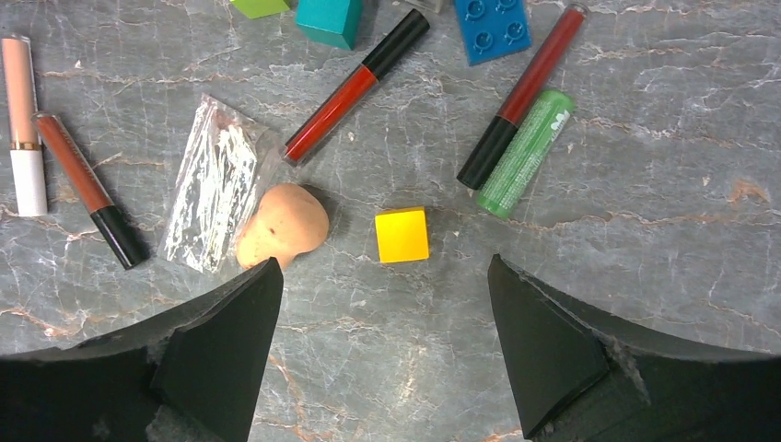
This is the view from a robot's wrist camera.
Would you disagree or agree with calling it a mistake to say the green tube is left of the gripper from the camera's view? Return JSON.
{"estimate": "agree"}
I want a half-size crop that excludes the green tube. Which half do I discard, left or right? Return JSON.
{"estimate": "right"}
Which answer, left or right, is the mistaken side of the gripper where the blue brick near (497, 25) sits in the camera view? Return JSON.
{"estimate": "left"}
